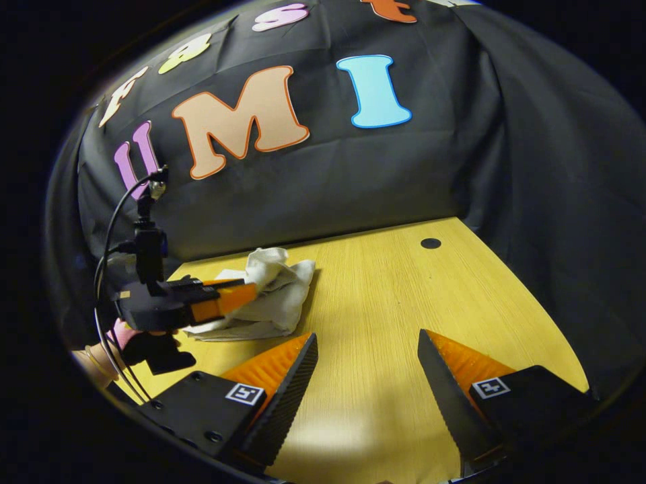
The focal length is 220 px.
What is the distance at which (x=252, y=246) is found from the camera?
0.681m

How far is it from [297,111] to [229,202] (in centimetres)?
33.7

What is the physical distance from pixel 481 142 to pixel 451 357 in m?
0.675

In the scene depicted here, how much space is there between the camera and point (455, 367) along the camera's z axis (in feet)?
0.261

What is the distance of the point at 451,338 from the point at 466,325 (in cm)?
3.7

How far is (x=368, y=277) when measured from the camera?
428mm

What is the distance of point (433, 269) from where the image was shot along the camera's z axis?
398 millimetres

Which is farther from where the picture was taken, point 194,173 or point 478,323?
point 194,173

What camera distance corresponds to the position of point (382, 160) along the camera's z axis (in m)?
0.504

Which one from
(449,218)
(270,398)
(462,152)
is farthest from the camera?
(449,218)

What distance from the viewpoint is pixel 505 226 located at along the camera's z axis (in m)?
0.531

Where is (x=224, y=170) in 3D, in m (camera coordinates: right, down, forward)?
(-0.280, -0.220, 0.518)

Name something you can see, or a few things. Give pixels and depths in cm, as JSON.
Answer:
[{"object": "trousers", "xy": [274, 296], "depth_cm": 41.7}]

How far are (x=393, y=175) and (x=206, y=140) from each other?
0.527 meters

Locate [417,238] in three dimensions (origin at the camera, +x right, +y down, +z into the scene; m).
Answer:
(0.244, -0.012, 0.519)

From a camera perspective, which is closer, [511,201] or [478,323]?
[478,323]

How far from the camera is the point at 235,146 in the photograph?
48.0cm

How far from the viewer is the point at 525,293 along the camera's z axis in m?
0.253
